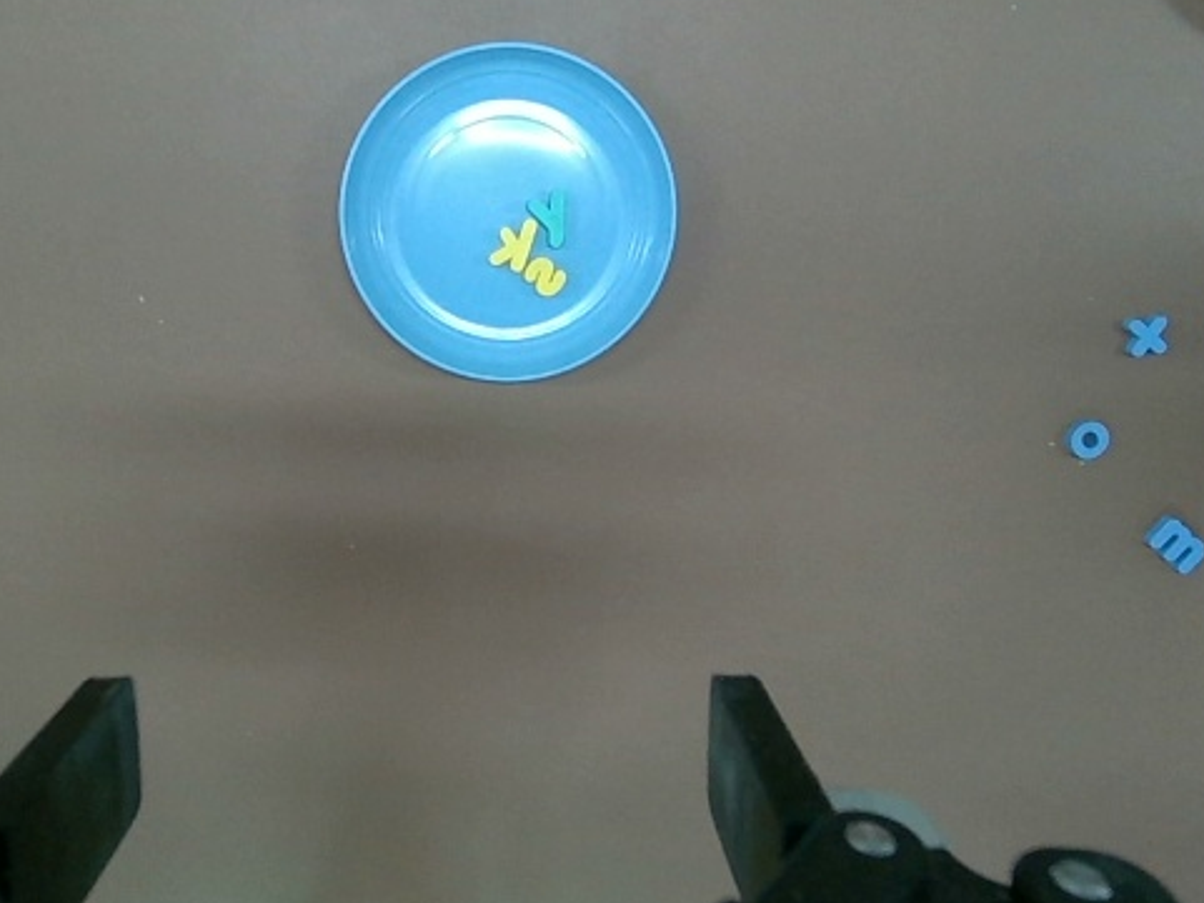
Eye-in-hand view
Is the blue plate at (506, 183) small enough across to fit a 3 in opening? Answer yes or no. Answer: no
